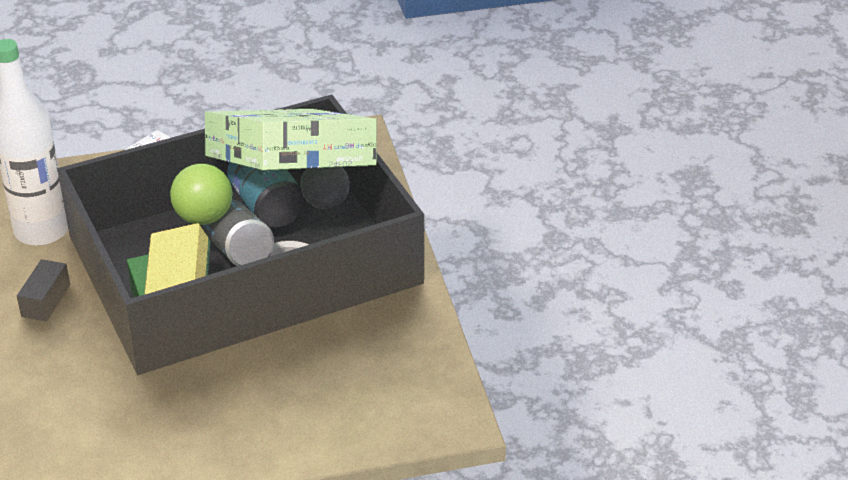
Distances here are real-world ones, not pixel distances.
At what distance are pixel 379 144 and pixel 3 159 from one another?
559 millimetres

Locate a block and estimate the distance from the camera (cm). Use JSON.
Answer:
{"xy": [43, 290], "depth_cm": 202.8}

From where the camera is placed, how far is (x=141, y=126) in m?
3.440

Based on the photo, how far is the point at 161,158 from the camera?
215.0 cm

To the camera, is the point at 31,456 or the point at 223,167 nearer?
the point at 31,456

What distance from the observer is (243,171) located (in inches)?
84.34

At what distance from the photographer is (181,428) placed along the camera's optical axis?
1.896 metres

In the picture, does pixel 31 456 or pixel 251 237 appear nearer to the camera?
pixel 31 456

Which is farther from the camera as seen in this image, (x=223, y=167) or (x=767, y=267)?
(x=767, y=267)

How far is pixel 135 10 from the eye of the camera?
12.486 feet

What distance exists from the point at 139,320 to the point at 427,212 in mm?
1360

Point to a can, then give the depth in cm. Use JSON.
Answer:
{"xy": [268, 193], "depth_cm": 209.8}

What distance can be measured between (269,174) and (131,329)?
12.59 inches

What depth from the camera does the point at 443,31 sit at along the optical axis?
3.740 metres

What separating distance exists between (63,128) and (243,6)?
0.616 m

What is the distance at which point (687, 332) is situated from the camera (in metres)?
2.945

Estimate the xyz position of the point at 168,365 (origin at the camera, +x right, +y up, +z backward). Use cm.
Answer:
(-32.3, -15.8, -197.8)

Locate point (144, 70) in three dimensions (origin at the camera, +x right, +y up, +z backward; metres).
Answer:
(-0.644, 0.390, -3.608)

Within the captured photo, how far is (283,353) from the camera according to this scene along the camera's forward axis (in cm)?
199.6
